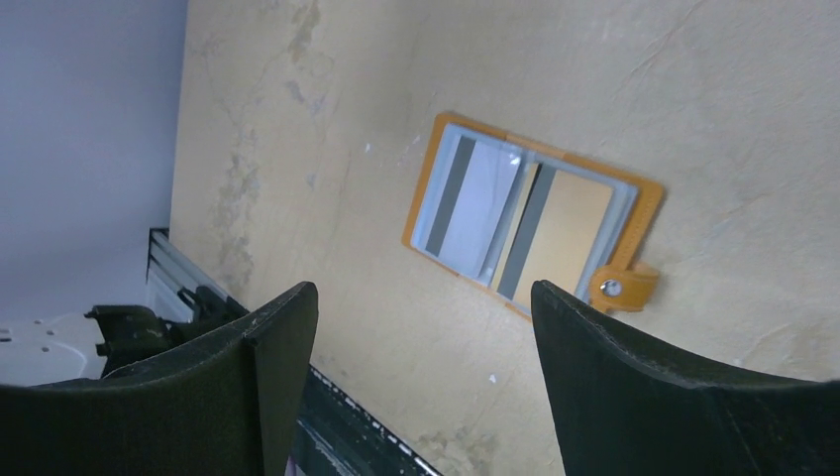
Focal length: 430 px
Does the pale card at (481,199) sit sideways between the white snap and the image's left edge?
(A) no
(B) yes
B

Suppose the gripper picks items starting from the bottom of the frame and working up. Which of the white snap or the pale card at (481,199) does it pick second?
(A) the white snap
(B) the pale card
B

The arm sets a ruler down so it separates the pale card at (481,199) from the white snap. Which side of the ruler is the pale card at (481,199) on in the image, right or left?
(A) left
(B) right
A

